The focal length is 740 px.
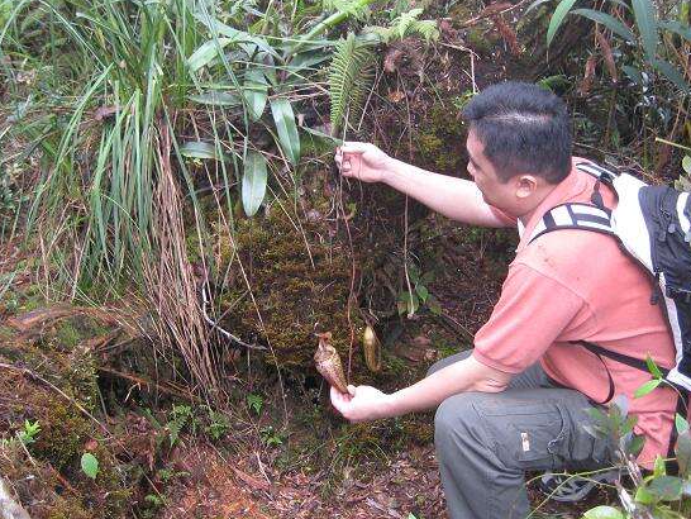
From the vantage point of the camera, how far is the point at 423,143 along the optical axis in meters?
3.27

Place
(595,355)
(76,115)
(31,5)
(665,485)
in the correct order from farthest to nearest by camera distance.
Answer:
(31,5)
(76,115)
(595,355)
(665,485)

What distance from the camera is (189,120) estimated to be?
3116 mm

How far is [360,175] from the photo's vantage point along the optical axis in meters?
3.08

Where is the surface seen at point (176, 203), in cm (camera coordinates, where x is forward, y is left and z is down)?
(297, 67, -22)

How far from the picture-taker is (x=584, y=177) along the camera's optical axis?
2.42 metres

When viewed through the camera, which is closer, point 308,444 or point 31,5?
point 308,444

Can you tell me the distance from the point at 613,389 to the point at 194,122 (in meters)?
1.89

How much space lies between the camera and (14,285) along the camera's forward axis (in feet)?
9.94

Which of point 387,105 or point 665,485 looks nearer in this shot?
point 665,485

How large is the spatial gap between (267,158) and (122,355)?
38.9 inches

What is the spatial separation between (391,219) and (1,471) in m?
1.87

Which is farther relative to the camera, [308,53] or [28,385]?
[308,53]

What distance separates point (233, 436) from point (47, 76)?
1.84 m

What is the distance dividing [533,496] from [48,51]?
10.4ft

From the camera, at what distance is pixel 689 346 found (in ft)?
7.37

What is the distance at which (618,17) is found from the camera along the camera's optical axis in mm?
3346

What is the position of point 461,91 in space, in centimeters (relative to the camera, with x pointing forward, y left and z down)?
(332, -52, -75)

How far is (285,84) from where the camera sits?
10.3ft

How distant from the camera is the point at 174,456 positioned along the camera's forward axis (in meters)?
2.79

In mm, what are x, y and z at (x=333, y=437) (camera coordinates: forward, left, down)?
(3156, 50, 749)

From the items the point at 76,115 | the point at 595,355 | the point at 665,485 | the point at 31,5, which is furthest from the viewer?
the point at 31,5

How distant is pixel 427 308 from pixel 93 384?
5.23 feet
